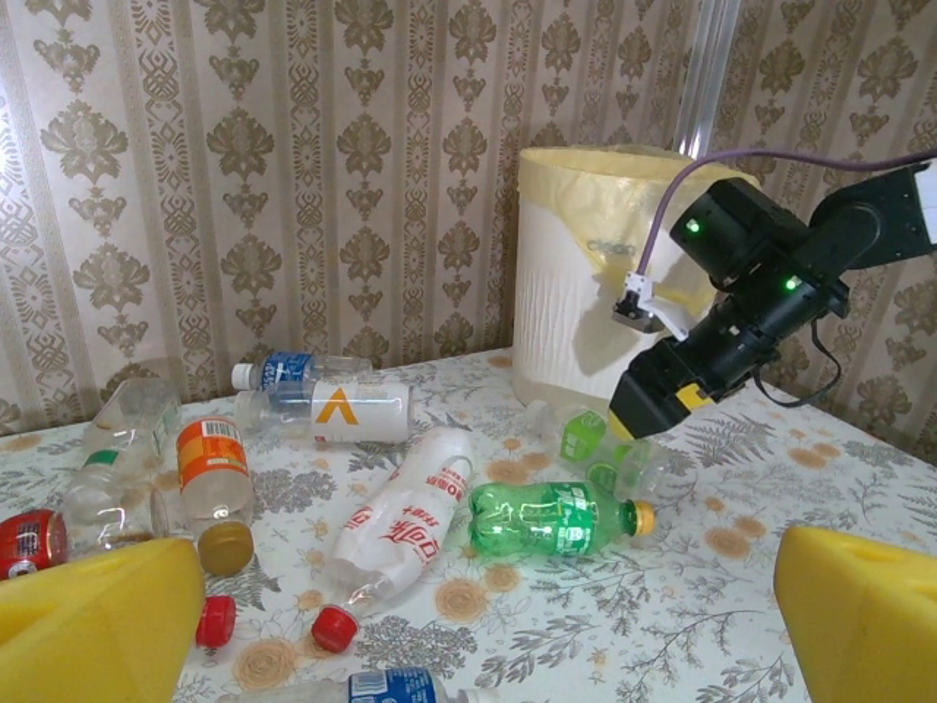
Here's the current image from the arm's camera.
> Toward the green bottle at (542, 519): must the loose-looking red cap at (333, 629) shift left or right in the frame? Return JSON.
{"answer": "right"}
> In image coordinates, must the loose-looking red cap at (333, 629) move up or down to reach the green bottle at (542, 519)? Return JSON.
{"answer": "up"}
